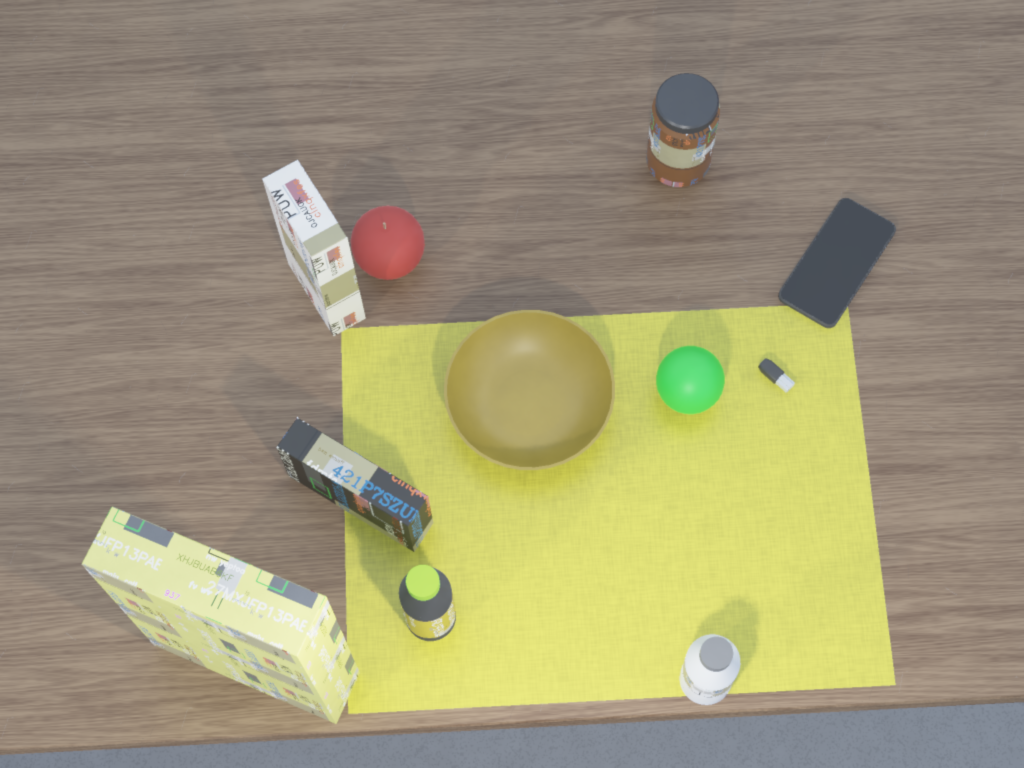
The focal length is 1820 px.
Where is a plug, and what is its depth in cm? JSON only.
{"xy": [775, 374], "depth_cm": 185.5}
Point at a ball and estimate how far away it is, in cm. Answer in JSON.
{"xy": [690, 379], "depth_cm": 179.6}
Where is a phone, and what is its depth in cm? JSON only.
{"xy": [837, 263], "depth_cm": 190.3}
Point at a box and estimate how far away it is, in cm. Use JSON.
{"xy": [225, 614], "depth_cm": 147.6}
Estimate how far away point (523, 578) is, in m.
1.796
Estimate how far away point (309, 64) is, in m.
2.005
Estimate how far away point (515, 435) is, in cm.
184.4
